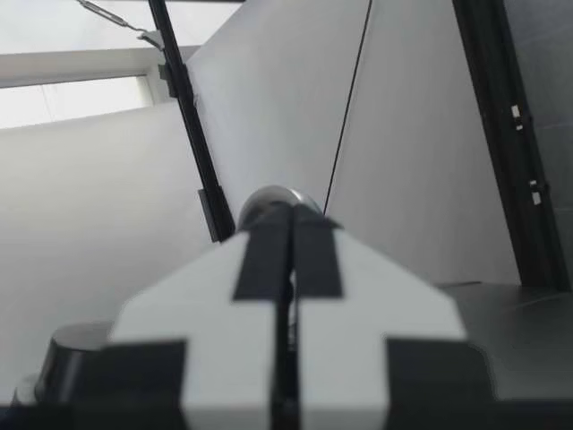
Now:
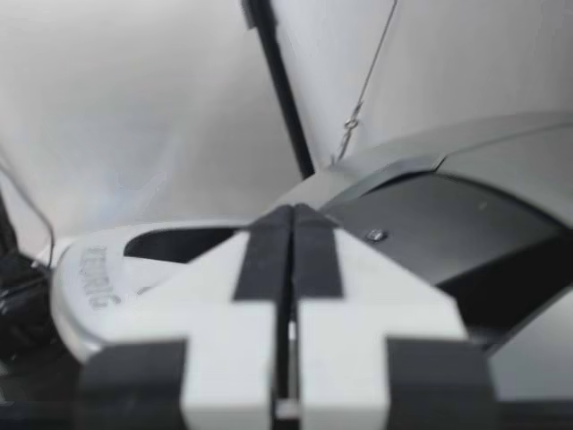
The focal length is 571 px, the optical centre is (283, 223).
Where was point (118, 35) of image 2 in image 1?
[94, 248]
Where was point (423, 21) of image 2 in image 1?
[345, 227]
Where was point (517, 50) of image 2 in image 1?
[414, 245]
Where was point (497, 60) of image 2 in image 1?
[401, 254]
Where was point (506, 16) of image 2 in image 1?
[402, 219]
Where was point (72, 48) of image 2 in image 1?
[51, 260]
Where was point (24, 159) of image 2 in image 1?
out of view
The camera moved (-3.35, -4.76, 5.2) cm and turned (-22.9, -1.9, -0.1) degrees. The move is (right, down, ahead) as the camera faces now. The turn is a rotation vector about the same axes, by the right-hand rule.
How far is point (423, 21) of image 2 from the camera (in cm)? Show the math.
Same point in image 1: (345, 227)
Lens distortion: small
Without the rotation = (345, 227) rotated by (22.9, 1.9, 0.1) degrees = (371, -14)
Parallax in x = 371 - 423 = -52 px
Pixels from centre = 371 - 283 = 88 px
Depth = (focal length * move right - pixels from centre * move ahead) / parallax = (571 * (-3.35) - 88 * 5.2) / (-52) = (-1912.85 - 457.6) / (-52) = -2370.45 / (-52) = 45.6 cm
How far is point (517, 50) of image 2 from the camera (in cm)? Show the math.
Same point in image 1: (414, 245)
Lens distortion: small
Without the rotation = (414, 245) rotated by (22.9, 1.9, 0.1) degrees = (444, 7)
Parallax in x = 444 - 517 = -73 px
Pixels from centre = 444 - 283 = 161 px
Depth = (focal length * move right - pixels from centre * move ahead) / parallax = (571 * (-3.35) - 161 * 5.2) / (-73) = (-1912.85 - 837.2) / (-73) = -2750.05 / (-73) = 37.7 cm
